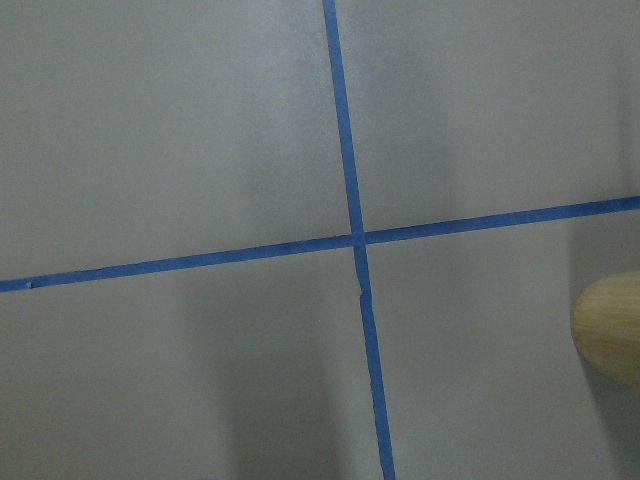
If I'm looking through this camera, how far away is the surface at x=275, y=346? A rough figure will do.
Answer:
0.38 meters
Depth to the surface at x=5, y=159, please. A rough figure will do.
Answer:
0.42 meters
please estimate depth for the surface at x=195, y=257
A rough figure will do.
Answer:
0.39 meters
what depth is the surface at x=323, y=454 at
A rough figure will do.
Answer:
0.37 meters
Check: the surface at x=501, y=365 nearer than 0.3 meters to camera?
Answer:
no
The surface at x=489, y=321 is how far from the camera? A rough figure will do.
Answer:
0.36 meters
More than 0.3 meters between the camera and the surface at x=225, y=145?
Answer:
yes
